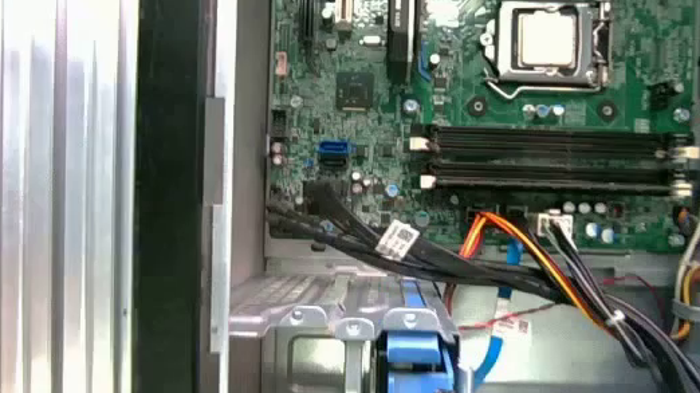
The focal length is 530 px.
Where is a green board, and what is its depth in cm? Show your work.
Position in the image: (653, 30)
Edges: (275, 58), (695, 71)
Span in the image = √((695 − 275)² + (71 − 58)²) = 420 px
Physical span ≈ 24.6 cm
Distance from the camera = focal length × physical span / span in the image = 530 × 24.6 / 420 = 31.0 cm
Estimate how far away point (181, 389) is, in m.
0.157
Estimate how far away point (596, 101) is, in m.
0.307
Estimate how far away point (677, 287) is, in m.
0.297
